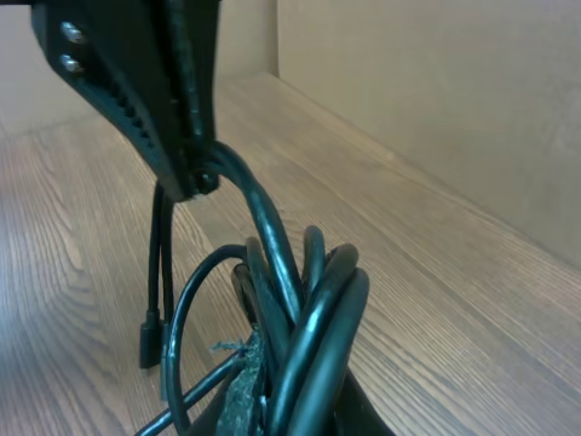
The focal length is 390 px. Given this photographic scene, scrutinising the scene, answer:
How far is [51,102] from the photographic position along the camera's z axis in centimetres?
81.2

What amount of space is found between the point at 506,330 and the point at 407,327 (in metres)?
0.112

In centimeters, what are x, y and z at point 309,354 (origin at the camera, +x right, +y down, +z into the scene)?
(0.4, 2.7, 7.7)

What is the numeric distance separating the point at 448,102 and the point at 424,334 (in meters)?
0.350

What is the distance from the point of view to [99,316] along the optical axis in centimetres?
46.9

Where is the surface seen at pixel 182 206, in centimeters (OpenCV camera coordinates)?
(-16.8, -1.8, 61.7)

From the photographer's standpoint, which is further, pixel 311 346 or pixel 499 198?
pixel 499 198

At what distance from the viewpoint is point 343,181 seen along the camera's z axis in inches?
25.72

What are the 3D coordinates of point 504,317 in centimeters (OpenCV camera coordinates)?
(24.8, 11.6, 44.7)

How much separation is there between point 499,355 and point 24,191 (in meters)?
0.736

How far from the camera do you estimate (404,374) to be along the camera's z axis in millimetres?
401

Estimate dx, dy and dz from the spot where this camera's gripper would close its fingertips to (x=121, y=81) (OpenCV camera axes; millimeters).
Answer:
(-54, -76, 25)

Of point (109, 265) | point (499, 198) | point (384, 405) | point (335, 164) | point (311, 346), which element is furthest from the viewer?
point (335, 164)

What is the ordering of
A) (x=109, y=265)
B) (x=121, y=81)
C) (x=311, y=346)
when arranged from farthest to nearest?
(x=109, y=265)
(x=121, y=81)
(x=311, y=346)

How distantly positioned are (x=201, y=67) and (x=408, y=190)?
21.51 inches

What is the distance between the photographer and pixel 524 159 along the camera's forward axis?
1.679 feet

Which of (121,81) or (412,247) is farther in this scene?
(412,247)

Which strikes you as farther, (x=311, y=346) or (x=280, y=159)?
(x=280, y=159)

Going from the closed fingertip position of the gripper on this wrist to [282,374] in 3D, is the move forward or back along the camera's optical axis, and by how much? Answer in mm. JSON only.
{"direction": "back", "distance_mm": 21}

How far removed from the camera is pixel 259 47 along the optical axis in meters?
0.995

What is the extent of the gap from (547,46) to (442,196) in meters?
0.247

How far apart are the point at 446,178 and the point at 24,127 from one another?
2.701ft

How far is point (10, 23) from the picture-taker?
0.706 metres

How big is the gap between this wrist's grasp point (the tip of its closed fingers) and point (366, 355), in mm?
352

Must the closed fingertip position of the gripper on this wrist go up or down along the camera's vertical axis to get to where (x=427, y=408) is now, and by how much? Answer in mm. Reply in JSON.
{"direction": "down", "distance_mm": 151}

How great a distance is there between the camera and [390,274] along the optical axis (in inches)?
19.74

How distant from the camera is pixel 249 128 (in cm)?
79.4
